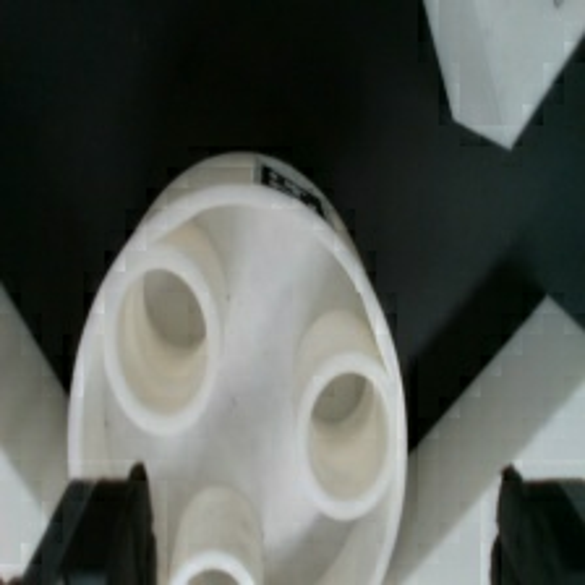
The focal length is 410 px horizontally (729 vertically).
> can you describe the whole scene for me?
a white, rounded plastic part with open tubes inside takes up much of the view, and it has a small black label near its rim. other white angular pieces sit around it on a black surface. dark gripper fingertips poke in at the lower left and lower right.
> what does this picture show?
a round white plastic piece with hollow tubes inside it, sitting among other white parts on a dark surface, with dark gripper fingers at the bottom edges.
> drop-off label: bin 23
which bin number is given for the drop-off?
the drop-off is bin 23.
> The point at [168, 82] is less than 30 centimeters from camera, true? Yes or no?
Yes.
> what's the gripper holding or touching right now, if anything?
nothing that i can see
